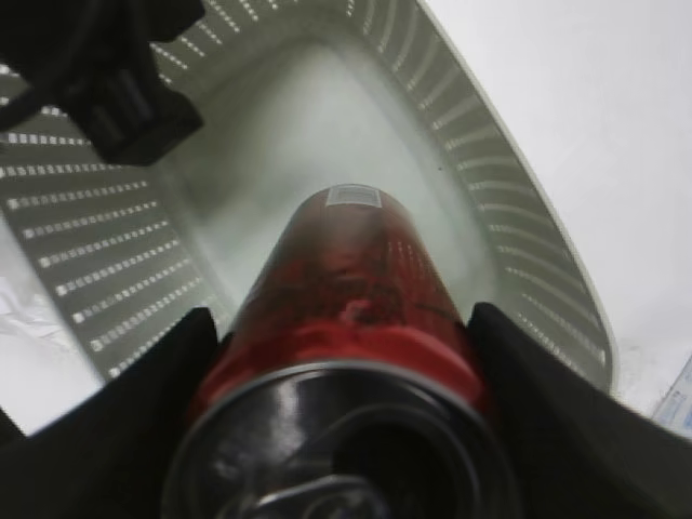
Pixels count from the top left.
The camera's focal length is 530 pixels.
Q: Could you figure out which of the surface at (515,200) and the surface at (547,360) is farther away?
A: surface at (515,200)
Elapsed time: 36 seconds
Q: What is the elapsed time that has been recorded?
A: The recorded elapsed time is 36 seconds.
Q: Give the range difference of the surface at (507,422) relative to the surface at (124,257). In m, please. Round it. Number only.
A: -0.16
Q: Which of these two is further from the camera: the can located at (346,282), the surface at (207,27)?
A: surface at (207,27)
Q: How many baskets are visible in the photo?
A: There is one basket visible.
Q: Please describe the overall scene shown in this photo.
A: A dark gripper holds a shiny red cylindrical object, seen from its metallic end, above a pale basket with rows of small perforations. The basket rests on a white surface, and another dark object intrudes at the upper left. The nearest parts of the view are somewhat blurred.
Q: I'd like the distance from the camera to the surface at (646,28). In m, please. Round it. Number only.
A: 0.27
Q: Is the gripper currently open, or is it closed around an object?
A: Closed around an object.
